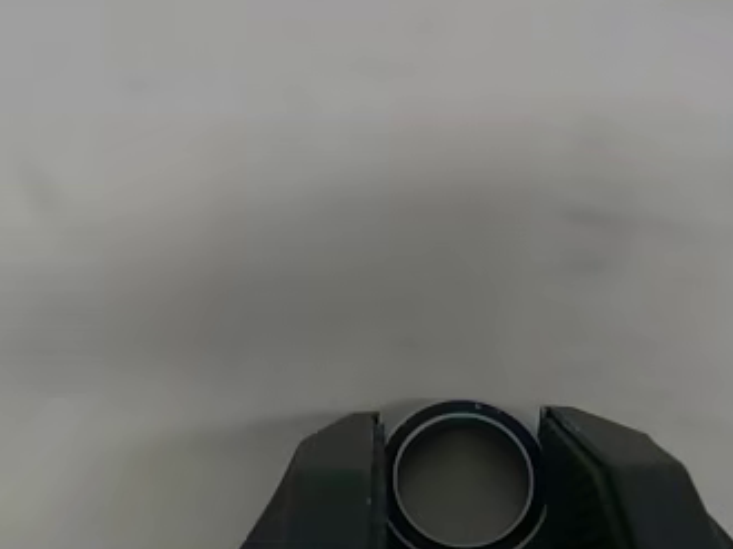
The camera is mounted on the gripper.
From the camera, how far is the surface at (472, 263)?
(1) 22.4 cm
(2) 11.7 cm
(2)

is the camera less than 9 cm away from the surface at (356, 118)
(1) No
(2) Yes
(1)

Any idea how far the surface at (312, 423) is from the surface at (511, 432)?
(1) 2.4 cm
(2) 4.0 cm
(1)

